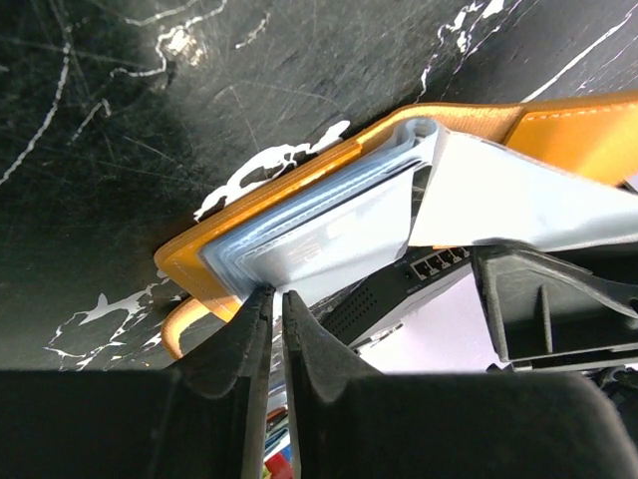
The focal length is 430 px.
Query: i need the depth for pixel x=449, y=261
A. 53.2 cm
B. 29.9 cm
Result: B
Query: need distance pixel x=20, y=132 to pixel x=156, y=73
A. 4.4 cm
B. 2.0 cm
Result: B
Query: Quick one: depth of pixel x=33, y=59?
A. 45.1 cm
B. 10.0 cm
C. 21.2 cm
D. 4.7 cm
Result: D
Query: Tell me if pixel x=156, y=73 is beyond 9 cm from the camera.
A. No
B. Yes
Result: A
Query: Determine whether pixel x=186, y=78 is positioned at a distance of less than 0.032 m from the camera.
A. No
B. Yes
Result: A
